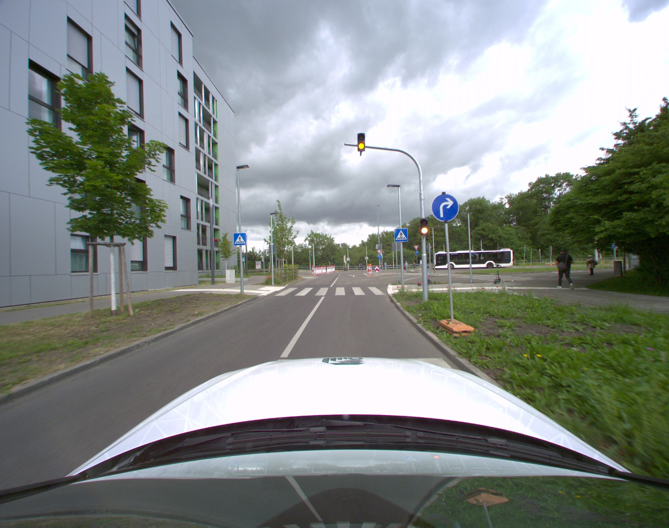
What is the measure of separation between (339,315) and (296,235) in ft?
55.6

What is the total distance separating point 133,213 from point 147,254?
8645 mm

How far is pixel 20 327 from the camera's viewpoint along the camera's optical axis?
533 cm

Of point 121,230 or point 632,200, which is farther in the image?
point 632,200

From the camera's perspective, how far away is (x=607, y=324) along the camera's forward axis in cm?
483

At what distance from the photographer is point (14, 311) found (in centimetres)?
749

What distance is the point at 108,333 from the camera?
5308 millimetres

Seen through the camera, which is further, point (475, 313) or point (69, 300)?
point (69, 300)

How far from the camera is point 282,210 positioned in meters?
22.8

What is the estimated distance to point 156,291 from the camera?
13147mm

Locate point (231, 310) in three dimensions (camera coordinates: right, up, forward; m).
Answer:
(-3.66, -1.60, 8.53)

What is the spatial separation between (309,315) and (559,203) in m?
14.2

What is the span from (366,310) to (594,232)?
31.9 ft

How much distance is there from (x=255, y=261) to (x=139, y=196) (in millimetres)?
66298

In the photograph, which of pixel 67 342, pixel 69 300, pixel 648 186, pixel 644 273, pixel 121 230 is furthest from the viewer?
pixel 644 273

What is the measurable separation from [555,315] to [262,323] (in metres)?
6.78

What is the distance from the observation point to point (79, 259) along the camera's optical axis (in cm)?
1108

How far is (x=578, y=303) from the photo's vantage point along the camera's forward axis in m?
7.12

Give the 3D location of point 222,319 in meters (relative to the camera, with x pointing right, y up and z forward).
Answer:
(-3.37, -1.62, 7.24)

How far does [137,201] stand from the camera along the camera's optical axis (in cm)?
721

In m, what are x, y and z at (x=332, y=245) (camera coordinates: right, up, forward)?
(-1.77, 4.74, 68.49)

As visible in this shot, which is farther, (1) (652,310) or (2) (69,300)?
(2) (69,300)

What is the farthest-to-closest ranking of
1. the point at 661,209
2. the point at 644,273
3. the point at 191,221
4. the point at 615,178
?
the point at 191,221
the point at 644,273
the point at 615,178
the point at 661,209
